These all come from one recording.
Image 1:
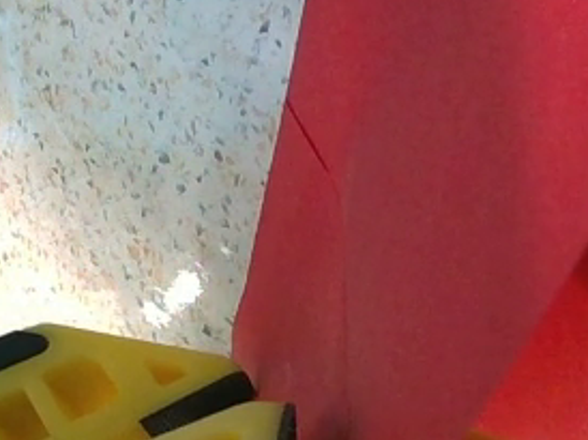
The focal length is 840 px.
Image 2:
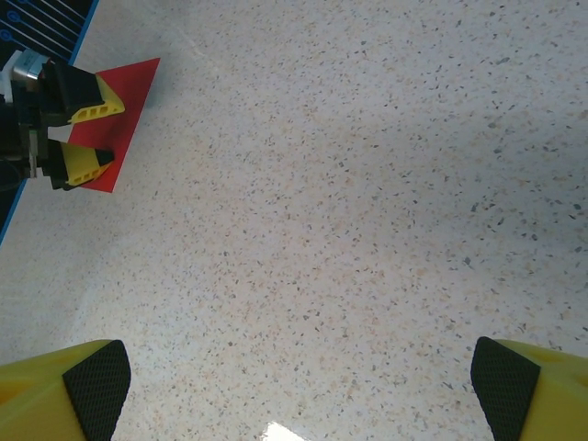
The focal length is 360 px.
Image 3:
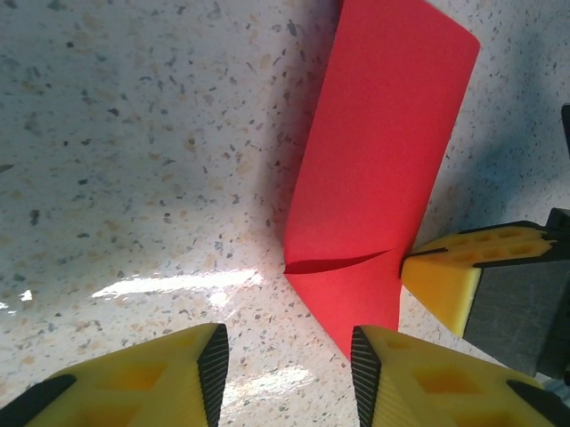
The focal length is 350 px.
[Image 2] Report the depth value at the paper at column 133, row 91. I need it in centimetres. 48.7
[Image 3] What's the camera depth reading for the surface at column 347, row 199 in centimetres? 14.5
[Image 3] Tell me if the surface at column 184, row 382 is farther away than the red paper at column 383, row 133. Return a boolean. False
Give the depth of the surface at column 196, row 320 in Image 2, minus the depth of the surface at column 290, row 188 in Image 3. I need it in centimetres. 17.3
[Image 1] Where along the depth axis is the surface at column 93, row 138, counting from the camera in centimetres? 20.9
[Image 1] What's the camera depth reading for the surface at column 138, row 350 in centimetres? 15.2
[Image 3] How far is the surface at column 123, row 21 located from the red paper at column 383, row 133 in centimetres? 10.1
